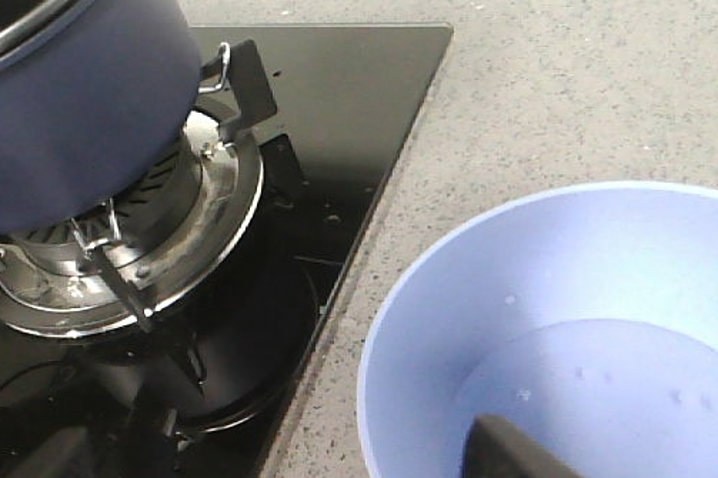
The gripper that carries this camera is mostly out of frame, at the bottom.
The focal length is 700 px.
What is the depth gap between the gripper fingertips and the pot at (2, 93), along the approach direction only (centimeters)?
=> 17.0cm.
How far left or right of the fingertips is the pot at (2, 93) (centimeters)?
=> Left: 10.1cm.
